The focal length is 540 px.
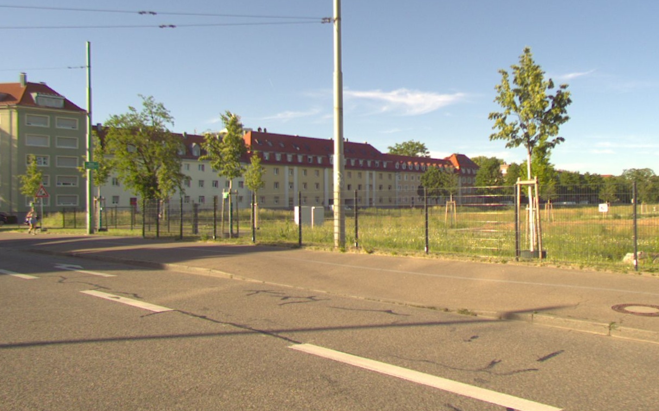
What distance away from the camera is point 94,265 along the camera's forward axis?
1664cm

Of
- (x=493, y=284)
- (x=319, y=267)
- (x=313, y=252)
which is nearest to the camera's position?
(x=493, y=284)

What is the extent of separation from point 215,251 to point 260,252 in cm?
190

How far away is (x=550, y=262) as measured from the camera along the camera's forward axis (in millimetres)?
11738

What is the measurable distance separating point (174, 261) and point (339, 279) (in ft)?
19.9

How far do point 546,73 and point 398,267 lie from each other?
6412 millimetres

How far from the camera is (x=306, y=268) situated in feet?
43.0

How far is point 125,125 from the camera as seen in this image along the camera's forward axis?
72.2 metres

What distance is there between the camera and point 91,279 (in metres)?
12.6

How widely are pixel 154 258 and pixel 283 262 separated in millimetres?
4595

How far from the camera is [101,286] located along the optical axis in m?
11.4

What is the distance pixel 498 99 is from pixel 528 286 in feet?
21.8

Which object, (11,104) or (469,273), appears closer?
(469,273)

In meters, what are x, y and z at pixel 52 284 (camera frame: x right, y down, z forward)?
(-5.76, 1.60, 11.85)

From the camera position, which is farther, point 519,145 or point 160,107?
point 160,107

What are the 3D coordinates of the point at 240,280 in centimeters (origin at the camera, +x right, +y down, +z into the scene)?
(-188, 156, 1185)

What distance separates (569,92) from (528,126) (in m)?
1.34

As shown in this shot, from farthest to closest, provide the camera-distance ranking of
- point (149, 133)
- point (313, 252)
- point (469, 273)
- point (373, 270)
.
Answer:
1. point (149, 133)
2. point (313, 252)
3. point (373, 270)
4. point (469, 273)

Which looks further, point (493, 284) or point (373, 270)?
point (373, 270)

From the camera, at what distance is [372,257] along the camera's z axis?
570 inches

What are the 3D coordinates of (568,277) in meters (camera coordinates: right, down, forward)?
(4.59, 1.34, 10.12)

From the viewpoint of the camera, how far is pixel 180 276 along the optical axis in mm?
13336

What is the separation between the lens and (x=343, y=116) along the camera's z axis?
16.5 metres
